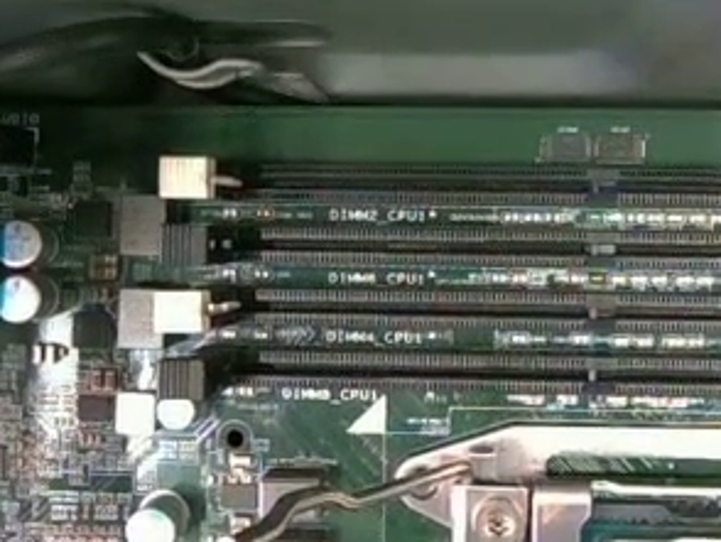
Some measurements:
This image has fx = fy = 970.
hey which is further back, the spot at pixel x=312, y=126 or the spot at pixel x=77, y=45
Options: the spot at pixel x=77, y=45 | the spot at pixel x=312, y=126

the spot at pixel x=312, y=126

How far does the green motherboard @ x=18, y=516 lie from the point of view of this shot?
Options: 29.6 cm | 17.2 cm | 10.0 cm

17.2 cm

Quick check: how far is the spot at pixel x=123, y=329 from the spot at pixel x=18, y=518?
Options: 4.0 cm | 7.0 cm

4.0 cm

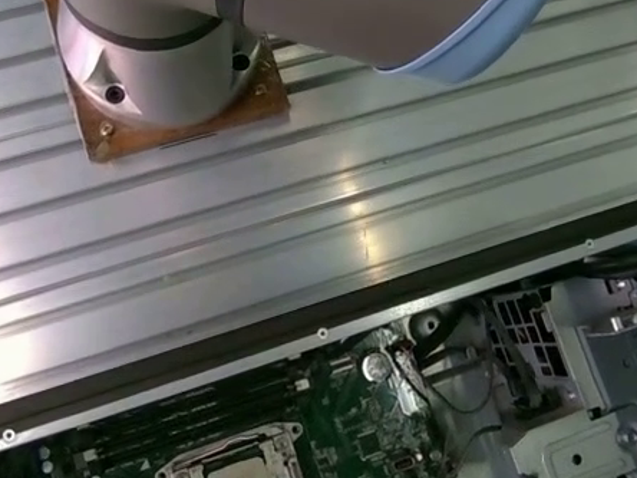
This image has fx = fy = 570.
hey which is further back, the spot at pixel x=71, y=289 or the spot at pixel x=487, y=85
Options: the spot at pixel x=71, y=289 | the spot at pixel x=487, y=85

the spot at pixel x=487, y=85

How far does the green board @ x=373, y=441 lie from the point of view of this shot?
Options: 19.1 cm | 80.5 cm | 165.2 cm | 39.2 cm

39.2 cm

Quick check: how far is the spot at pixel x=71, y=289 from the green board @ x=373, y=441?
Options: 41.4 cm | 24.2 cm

24.2 cm

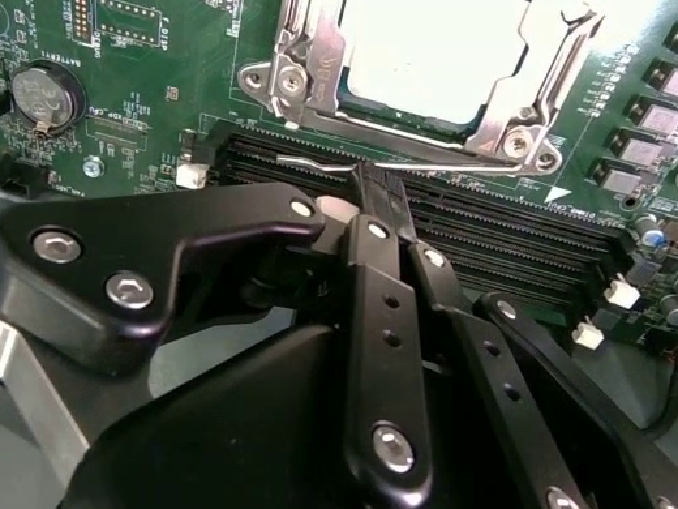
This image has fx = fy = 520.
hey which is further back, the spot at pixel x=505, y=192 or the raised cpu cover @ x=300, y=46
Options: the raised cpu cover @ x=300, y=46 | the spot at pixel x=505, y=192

the spot at pixel x=505, y=192

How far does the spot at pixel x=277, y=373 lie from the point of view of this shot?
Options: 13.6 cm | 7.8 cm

7.8 cm

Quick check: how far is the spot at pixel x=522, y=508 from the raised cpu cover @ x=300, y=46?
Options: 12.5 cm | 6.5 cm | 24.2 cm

12.5 cm

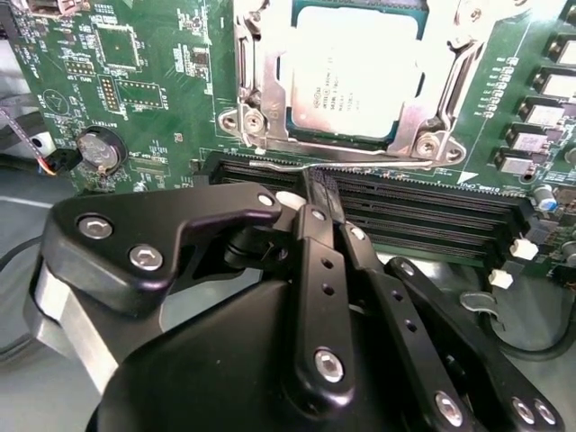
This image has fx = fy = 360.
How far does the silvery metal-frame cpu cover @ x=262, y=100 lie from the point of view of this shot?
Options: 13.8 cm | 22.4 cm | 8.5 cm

13.8 cm

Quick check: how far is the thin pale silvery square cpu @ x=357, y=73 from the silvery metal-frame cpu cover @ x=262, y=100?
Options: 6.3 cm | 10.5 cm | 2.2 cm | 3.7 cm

3.7 cm

